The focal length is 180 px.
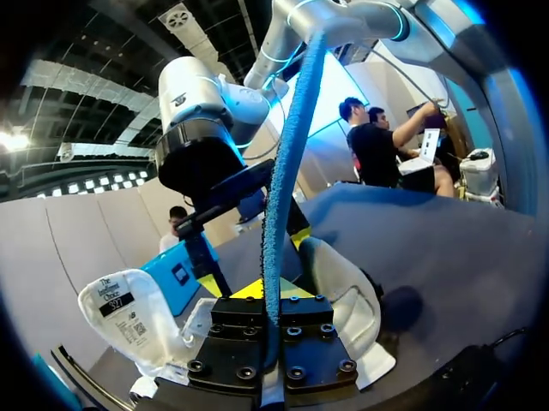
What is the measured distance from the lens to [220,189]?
17.3 centimetres

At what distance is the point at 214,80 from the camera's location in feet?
0.684

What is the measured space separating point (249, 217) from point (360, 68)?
2.469m

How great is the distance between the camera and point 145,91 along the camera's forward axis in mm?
2801

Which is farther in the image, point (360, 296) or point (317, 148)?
point (317, 148)

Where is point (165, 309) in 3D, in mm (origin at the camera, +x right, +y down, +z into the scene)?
(-88, 83, 114)

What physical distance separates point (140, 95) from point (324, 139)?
4.305 meters

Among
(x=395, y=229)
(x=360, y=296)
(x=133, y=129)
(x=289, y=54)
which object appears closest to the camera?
(x=360, y=296)

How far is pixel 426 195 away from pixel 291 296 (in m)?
0.381

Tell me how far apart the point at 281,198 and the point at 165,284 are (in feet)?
1.465

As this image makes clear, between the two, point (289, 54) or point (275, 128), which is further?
point (275, 128)

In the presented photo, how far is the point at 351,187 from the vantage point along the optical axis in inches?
28.41

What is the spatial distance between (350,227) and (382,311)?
255mm

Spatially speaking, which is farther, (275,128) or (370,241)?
(275,128)

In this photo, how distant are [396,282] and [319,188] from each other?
2.025 meters

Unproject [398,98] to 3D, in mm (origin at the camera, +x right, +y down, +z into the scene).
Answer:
(1701, -1502, 1671)

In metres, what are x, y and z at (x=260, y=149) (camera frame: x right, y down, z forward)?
(-0.162, -0.774, 2.246)

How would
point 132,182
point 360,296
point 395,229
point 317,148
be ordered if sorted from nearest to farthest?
point 360,296 < point 395,229 < point 317,148 < point 132,182

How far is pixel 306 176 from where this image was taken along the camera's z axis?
7.033 feet

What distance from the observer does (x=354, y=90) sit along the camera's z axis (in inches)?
48.77

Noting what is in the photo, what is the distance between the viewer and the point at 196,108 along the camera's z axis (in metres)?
0.171

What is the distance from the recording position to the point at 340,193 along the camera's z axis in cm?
72.5

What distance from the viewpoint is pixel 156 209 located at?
7.327 feet
